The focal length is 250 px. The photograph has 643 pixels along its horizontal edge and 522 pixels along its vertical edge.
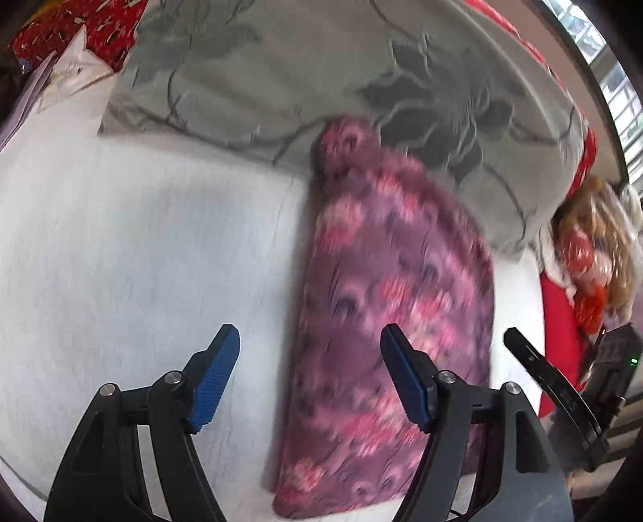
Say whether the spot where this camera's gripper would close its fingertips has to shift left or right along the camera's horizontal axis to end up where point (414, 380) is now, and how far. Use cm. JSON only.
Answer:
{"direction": "right", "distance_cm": 3.6}

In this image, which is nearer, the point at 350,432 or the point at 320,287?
the point at 350,432

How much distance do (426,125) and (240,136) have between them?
180 millimetres

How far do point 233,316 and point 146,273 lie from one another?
77 millimetres

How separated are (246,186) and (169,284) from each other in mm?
112

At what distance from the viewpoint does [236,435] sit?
0.134 m

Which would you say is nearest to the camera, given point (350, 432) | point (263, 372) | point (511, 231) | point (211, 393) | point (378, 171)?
point (211, 393)

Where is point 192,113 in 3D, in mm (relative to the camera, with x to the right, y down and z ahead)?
(-114, -143, 183)

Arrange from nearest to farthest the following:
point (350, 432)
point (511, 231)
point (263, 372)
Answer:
1. point (350, 432)
2. point (263, 372)
3. point (511, 231)

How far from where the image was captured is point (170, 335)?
0.148m

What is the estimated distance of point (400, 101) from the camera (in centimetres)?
18.1

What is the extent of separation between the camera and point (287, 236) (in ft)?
0.693

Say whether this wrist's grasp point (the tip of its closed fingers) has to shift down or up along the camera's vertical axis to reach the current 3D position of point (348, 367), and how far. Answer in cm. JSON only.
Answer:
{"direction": "down", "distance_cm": 2.9}

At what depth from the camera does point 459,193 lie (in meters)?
0.248

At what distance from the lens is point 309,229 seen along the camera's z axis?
0.726 feet

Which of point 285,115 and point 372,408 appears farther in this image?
point 285,115

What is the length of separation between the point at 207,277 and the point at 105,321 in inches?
3.67

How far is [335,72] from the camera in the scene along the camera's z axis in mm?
166

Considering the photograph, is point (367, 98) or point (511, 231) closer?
point (367, 98)

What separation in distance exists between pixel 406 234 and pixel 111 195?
265 millimetres

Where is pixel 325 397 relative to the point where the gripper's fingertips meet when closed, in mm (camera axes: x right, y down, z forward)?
(8, 47, 5)

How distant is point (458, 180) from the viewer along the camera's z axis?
23.6 centimetres

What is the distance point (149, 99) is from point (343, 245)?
239mm

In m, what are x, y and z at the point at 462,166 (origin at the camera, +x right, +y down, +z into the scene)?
(0.167, -0.108, 0.223)

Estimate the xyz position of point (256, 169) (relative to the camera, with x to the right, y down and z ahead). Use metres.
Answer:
(-0.055, -0.093, 0.228)

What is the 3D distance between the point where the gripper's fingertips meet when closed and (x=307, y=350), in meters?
0.033

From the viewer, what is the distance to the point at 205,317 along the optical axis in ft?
0.532
